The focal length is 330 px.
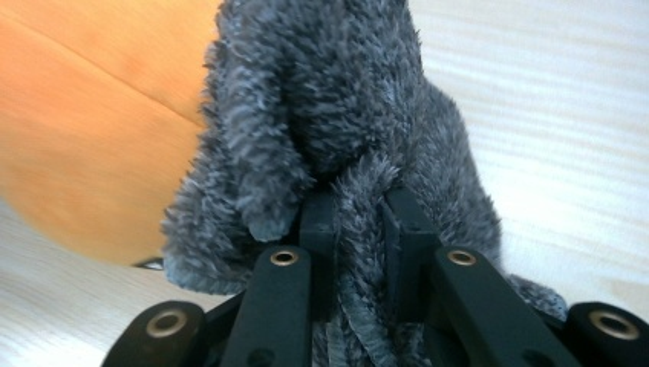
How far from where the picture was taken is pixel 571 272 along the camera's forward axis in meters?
0.152

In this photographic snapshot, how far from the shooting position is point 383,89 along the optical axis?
0.303 ft

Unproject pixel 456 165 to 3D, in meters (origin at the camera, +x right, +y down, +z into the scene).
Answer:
(0.052, -0.007, 0.130)

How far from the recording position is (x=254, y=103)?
78mm

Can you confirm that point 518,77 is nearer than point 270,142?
No

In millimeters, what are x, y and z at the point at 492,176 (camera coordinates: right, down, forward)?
(89, -4, 176)

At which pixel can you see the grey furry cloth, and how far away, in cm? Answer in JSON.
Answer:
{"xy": [337, 115], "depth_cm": 8.7}

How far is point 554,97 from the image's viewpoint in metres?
0.199

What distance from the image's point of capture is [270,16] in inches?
3.01

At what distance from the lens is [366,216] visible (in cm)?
8.8

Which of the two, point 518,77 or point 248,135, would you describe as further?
point 518,77

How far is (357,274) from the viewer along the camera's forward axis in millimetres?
84

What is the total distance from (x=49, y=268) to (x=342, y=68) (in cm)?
17.9

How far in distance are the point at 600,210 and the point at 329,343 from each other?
0.162 meters

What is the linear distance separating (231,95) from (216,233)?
3.6cm

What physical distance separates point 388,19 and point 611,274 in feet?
0.508

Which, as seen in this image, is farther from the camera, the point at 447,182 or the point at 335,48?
the point at 447,182

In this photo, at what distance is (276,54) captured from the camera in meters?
0.079
